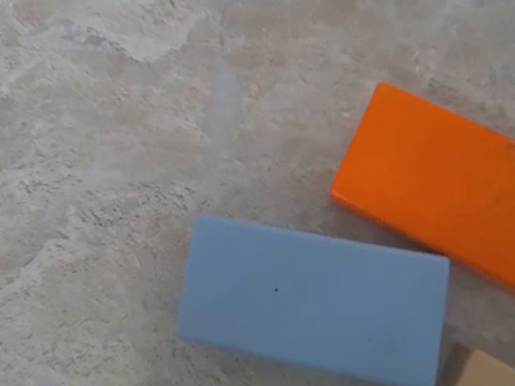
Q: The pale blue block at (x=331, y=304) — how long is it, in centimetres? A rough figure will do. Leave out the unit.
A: 6
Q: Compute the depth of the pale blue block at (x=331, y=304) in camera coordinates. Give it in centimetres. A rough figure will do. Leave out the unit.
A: 11
